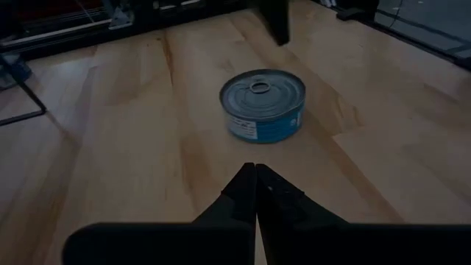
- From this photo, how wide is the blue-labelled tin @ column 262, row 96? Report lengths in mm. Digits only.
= 74
